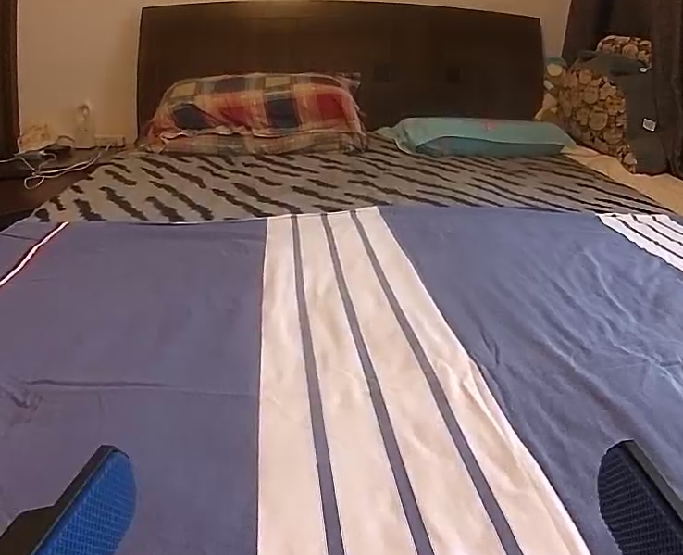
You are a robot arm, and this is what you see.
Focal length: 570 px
From the camera's viewpoint, is the spot at pixel <0, 394> closer in than the spot at pixel <247, 21>?
Yes.
If you measured straight from the spot at pixel <247, 21> to the spot at pixel <444, 120> with a ruler, what would you get (cm)? Just the number.
79
depth of the spot at pixel <444, 120>
Report lengths in cm. Just the number.
169
Is it the case that the spot at pixel <90, 148> lies farther from the camera than the spot at pixel <451, 208>?
Yes.
Let me know whether the spot at pixel <239, 158> is farther from the camera than 80 centimetres.
Yes.
Depth of the spot at pixel <409, 62> from the viewer (cm)? Just the number.
193
